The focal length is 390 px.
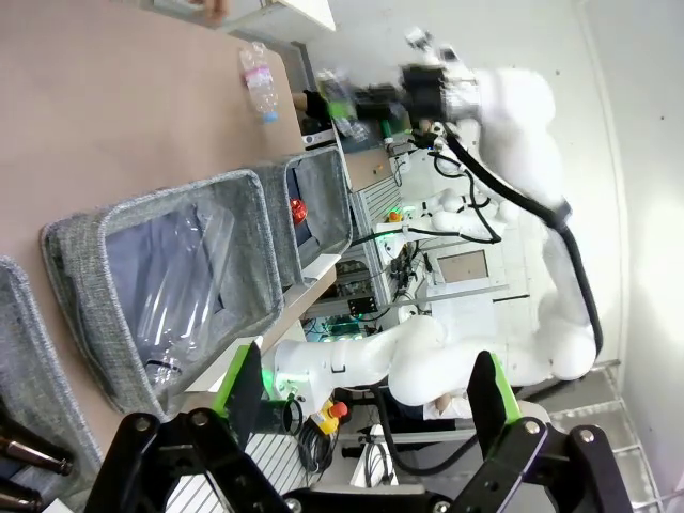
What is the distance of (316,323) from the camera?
2.198 m

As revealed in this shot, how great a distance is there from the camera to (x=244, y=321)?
0.572 metres

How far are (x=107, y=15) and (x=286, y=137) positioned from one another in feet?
1.678

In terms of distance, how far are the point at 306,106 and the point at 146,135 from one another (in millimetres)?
2352

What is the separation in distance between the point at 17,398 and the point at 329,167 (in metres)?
0.736

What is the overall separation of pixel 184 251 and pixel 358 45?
10.327ft

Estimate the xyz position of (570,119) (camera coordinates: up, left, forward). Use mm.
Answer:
(1193, -1905, 2694)

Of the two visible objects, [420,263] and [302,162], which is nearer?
[302,162]

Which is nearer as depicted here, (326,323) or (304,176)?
(304,176)

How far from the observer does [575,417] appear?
9.827 feet

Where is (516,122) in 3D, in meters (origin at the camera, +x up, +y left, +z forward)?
(0.214, -0.268, 0.527)

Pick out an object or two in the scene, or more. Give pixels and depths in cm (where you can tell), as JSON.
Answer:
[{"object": "red can", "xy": [299, 210]}, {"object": "CAN basket", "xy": [326, 198], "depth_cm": 87.3}]

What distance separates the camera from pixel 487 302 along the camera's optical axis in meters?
1.847

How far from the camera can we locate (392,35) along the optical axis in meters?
2.891

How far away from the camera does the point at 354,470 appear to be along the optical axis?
1.056 metres

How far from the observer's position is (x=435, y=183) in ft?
9.789

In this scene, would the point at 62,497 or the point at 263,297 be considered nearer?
the point at 62,497

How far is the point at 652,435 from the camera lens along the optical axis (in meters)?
2.312
